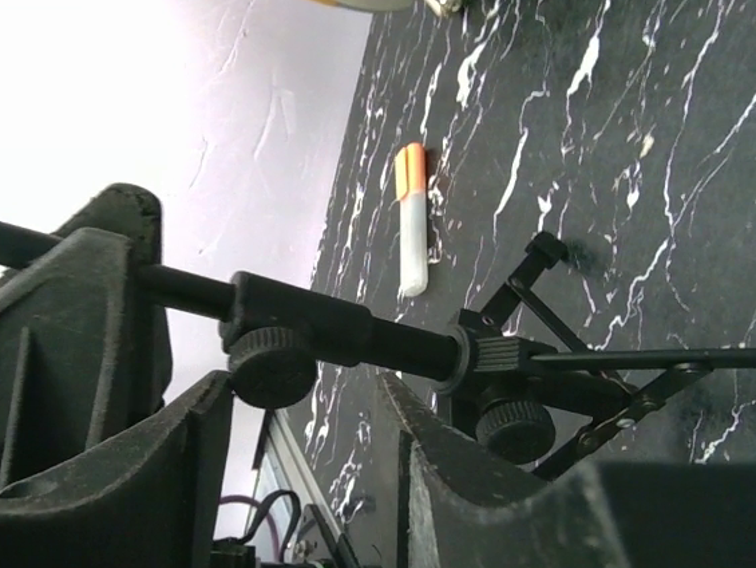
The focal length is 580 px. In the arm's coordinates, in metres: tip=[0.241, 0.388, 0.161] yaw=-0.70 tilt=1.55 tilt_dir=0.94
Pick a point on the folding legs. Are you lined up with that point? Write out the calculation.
Folding legs: pixel (510, 390)
Spot straight below the gripper: (298, 384)
Offset right in the image ~ 0.008 m
Offset up in the image ~ 0.004 m
Image right, in the arm's axes = (cos(yaw), sin(yaw)) = (cos(-0.70), sin(-0.70)) = (0.765, -0.644)
Image up, in the arm's axes = (-sin(yaw), cos(yaw)) = (0.644, 0.765)
Move = offset right * image right + offset up * image up = 0.008 * (0.765, -0.644) + 0.004 * (0.644, 0.765) = (0.009, -0.002) m
Target = tip + move = (0.241, 0.388) + (0.009, -0.002) = (0.250, 0.386) m
Distance to move = sqrt(0.009**2 + (-0.002)**2) = 0.009 m
Lined up (within 0.02 m)? 0.009 < 0.02, so yes
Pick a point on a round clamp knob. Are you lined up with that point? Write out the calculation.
Round clamp knob: pixel (273, 367)
Spot straight below the gripper: (298, 384)
Offset right in the image ~ 0.012 m (as if seen from straight overhead; perspective puts the point's pixel left of the landing spot)
Offset up in the image ~ -0.004 m
Image right, in the arm's axes = (cos(yaw), sin(yaw)) = (cos(-0.70), sin(-0.70)) = (0.765, -0.644)
Image up, in the arm's axes = (-sin(yaw), cos(yaw)) = (0.644, 0.765)
Move = offset right * image right + offset up * image up = 0.012 * (0.765, -0.644) + (-0.004) * (0.644, 0.765) = (0.007, -0.011) m
Target = tip + move = (0.241, 0.388) + (0.007, -0.011) = (0.248, 0.377) m
Distance to move = sqrt(0.007**2 + (-0.011)**2) = 0.013 m
Lined up (within 0.02 m)? 0.013 < 0.02, so yes
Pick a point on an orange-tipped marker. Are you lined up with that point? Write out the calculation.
Orange-tipped marker: pixel (411, 223)
Spot straight below the gripper: (298, 384)
Offset right in the image ~ -0.133 m (as if seen from straight overhead; perspective puts the point's pixel right of the landing spot)
Offset up in the image ~ 0.224 m
Image right, in the arm's axes = (cos(yaw), sin(yaw)) = (cos(-0.70), sin(-0.70)) = (0.765, -0.644)
Image up, in the arm's axes = (-sin(yaw), cos(yaw)) = (0.644, 0.765)
Move = offset right * image right + offset up * image up = -0.133 * (0.765, -0.644) + 0.224 * (0.644, 0.765) = (0.043, 0.257) m
Target = tip + move = (0.241, 0.388) + (0.043, 0.257) = (0.284, 0.645) m
Distance to move = sqrt(0.043**2 + 0.257**2) = 0.261 m
Lined up (within 0.02 m)? 0.261 >= 0.02, so no
